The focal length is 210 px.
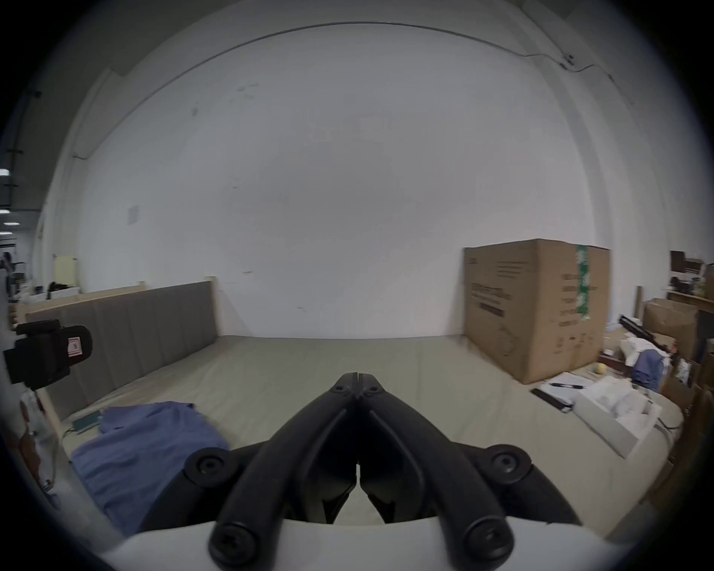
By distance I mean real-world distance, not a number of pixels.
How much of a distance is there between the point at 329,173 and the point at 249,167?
53.1cm

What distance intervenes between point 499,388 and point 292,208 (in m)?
1.28

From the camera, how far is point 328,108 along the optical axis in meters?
1.05

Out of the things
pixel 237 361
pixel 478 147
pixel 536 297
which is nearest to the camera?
pixel 536 297

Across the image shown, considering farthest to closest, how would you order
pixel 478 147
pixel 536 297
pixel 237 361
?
pixel 478 147, pixel 237 361, pixel 536 297

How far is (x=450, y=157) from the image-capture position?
3.448 feet

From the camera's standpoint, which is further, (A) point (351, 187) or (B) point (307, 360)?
(A) point (351, 187)

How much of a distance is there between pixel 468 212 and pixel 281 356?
1.26 m

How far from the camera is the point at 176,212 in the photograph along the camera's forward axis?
113.7cm

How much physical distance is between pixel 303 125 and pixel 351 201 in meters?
0.62

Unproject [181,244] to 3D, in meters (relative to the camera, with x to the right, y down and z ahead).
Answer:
(-1.241, -0.289, 1.163)

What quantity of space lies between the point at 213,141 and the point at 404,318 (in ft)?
5.85

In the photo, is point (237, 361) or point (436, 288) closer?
point (237, 361)

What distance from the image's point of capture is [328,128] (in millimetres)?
1069

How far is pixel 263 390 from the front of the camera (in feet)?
2.05

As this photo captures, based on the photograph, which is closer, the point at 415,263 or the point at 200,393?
the point at 200,393

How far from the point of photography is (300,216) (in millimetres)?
1133

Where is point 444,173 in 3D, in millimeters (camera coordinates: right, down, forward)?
(505, -649, 1069)

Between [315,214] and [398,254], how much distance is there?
0.51m

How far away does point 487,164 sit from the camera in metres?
1.03

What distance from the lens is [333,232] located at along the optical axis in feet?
3.73

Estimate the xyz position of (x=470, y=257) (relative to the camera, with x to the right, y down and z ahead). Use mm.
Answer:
(606, -151, 1034)

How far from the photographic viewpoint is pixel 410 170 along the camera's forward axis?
108.0 centimetres
